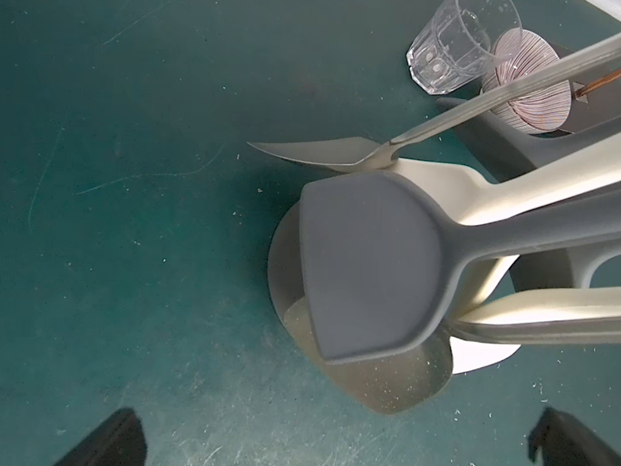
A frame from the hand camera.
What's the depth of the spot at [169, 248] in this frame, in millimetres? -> 306 millimetres
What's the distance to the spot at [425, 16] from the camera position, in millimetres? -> 446 millimetres
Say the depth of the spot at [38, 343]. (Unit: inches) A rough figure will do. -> 11 inches
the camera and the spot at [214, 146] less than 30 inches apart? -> yes
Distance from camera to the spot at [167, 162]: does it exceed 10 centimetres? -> yes
